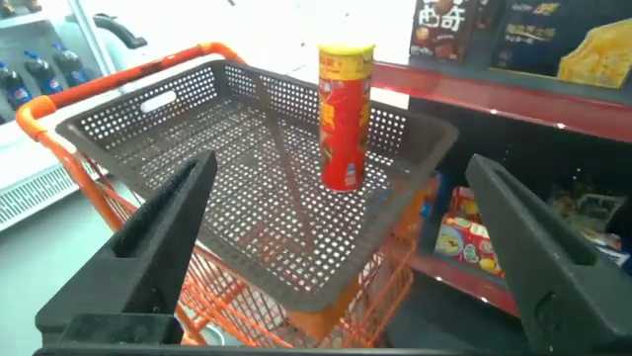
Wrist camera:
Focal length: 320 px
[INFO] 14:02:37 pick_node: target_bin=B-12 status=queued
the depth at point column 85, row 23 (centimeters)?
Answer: 140.0 centimeters
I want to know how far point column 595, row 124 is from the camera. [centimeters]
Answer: 43.6 centimeters
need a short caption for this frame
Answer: Shopping cart beside store shelves
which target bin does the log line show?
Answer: B-12
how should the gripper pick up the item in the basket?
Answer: Grip it around the sides with light, even force so it doesn't get crushed.
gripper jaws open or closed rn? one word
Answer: Open
